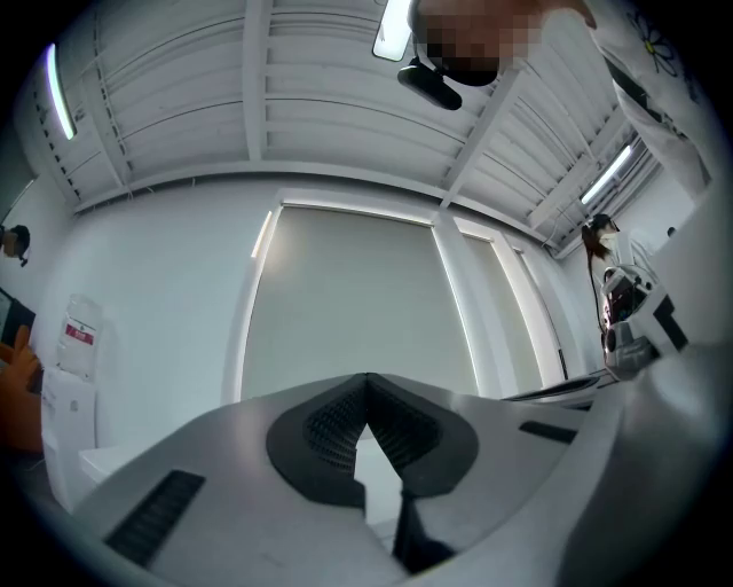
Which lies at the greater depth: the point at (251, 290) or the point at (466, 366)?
point at (466, 366)
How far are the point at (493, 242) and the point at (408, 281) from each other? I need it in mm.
1619
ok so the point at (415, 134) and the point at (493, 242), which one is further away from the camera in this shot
point at (493, 242)
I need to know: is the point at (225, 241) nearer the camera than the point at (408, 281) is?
Yes
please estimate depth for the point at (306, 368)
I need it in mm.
863
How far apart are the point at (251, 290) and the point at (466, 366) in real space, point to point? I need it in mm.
1541
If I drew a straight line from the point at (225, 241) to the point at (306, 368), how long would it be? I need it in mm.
962
